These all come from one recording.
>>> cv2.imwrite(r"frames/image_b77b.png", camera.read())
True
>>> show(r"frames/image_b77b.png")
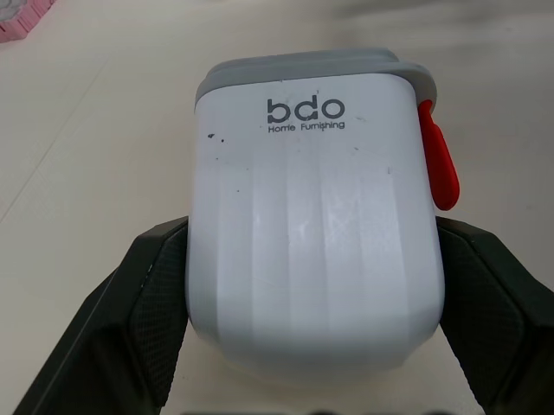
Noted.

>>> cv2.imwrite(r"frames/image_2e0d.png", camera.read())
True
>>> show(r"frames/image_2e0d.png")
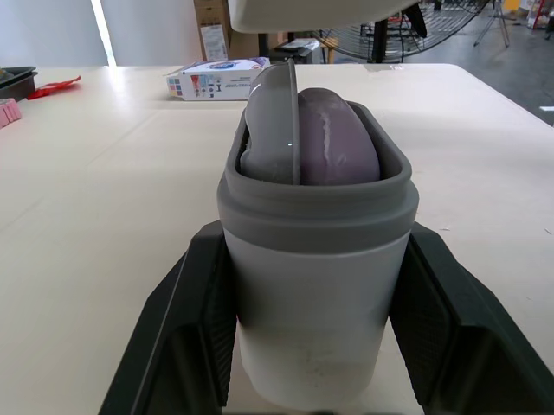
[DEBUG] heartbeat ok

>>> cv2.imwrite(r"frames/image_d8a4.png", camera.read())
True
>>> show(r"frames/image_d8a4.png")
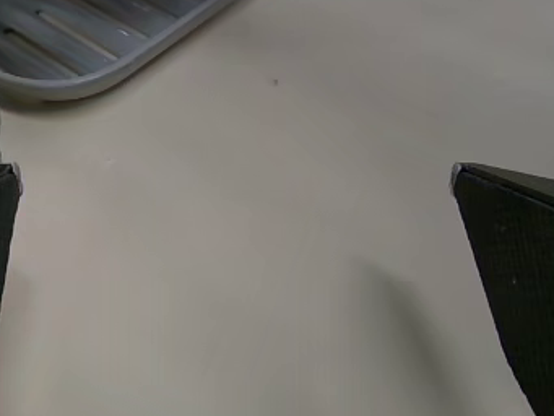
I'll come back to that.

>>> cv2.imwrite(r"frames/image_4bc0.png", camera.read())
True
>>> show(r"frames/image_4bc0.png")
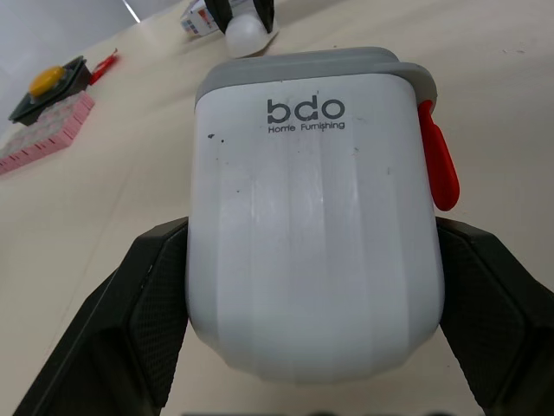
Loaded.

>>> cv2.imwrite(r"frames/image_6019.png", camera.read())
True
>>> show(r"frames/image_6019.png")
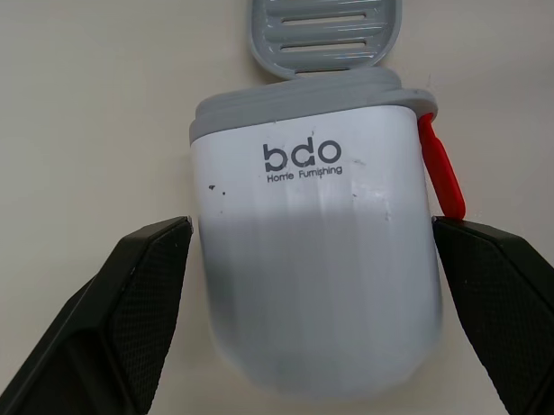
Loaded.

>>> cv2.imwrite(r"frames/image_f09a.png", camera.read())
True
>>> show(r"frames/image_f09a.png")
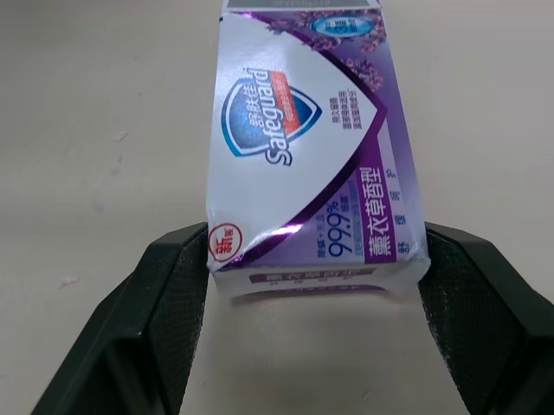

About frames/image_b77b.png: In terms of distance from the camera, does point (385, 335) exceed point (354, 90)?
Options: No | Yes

No

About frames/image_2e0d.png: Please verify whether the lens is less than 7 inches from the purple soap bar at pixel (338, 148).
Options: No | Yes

Yes

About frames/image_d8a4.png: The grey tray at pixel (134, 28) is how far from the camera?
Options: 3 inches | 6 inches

6 inches

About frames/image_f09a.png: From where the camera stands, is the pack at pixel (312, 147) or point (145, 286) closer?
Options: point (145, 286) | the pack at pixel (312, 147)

point (145, 286)

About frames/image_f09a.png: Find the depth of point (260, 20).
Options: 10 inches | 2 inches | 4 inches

4 inches

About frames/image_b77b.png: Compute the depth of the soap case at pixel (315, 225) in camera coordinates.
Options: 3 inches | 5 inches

3 inches

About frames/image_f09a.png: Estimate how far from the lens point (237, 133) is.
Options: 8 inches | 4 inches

4 inches

